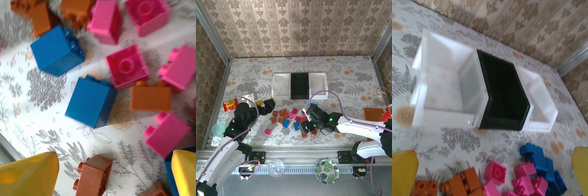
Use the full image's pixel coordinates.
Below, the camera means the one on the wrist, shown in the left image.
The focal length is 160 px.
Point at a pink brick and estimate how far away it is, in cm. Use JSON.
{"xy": [165, 132], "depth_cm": 12.2}
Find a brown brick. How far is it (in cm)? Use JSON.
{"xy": [92, 175], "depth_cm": 13.4}
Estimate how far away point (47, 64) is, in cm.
15.5
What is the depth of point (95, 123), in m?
0.137
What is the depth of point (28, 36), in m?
0.203
